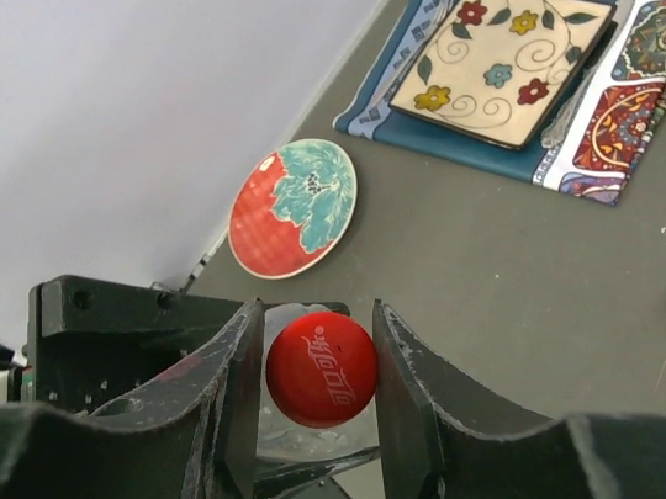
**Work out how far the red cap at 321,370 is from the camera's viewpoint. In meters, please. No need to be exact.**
I'd say 0.12 metres.

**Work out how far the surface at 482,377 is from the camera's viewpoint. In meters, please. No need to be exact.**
I'd say 0.49 metres.

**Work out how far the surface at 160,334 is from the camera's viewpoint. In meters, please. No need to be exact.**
I'd say 0.20 metres.

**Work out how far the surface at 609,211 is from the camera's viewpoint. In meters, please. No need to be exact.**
I'd say 0.49 metres.

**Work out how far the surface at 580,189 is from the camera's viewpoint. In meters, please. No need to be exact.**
I'd say 0.50 metres.

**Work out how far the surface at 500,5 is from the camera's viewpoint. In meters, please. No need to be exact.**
I'd say 0.64 metres.

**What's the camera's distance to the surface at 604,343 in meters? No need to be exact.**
The camera is 0.45 metres from the surface at 604,343.

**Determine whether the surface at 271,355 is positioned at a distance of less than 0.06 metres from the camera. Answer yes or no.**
no

